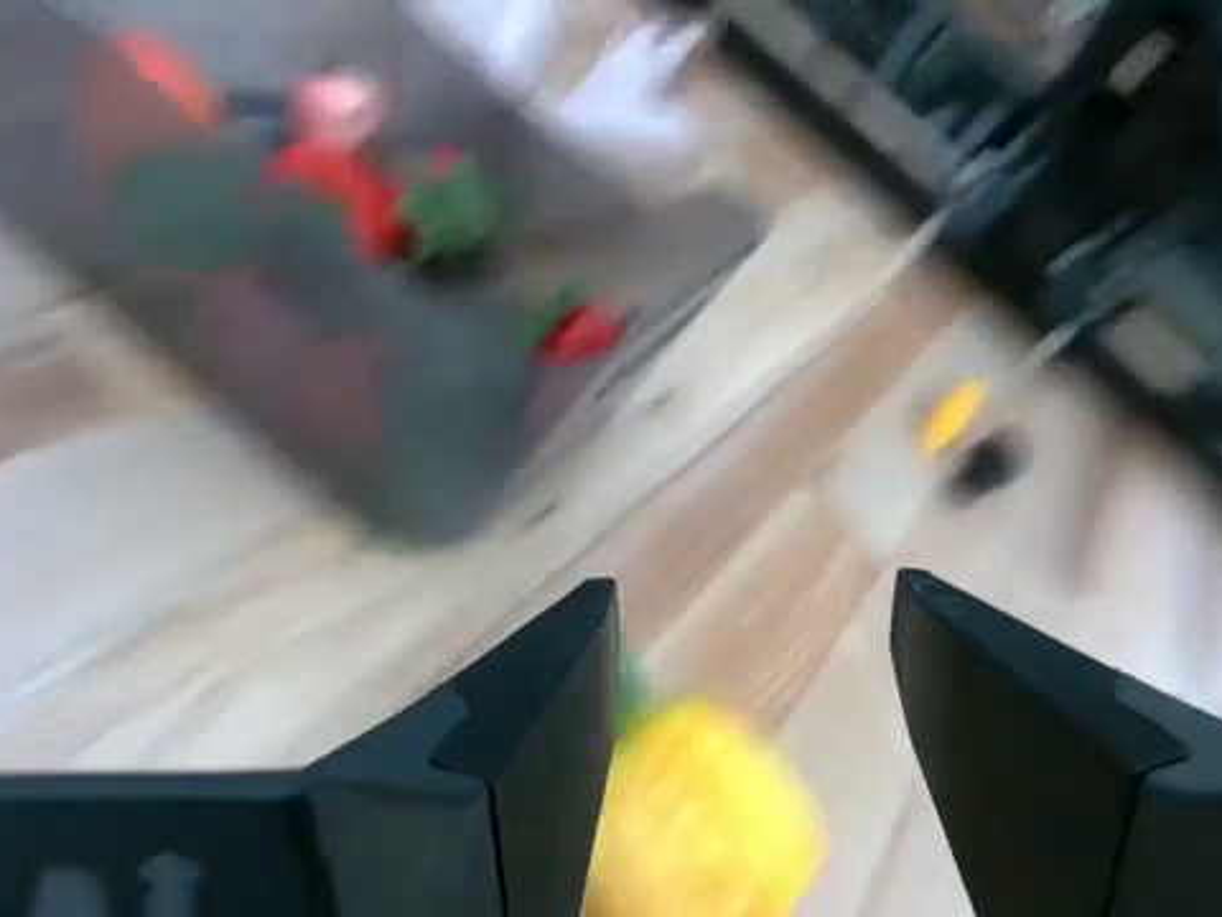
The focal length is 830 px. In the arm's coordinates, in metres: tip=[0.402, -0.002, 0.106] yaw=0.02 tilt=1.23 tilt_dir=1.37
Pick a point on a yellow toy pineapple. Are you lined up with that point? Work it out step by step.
Yellow toy pineapple: pixel (709, 844)
Where the gripper would land if it went straight down: (451, 875)
Offset right in the image ≈ 0.040 m
Offset up in the image ≈ 0.003 m
Image right, in the arm's axes = (cos(yaw), sin(yaw)) = (cos(0.02), sin(0.02)) = (1.000, 0.020)
Image up, in the arm's axes = (-sin(yaw), cos(yaw)) = (-0.020, 1.000)
Move = offset right × image right + offset up × image up = 0.040 × (1.000, 0.020) + 0.003 × (-0.020, 1.000) = (0.040, 0.004) m
Target = tip + move = (0.402, -0.002) + (0.040, 0.004) = (0.442, 0.002) m
Length of the move = √(0.040² + 0.004²) = 0.040 m
Lined up (within 0.02 m)? 0.040 ≥ 0.02, so no
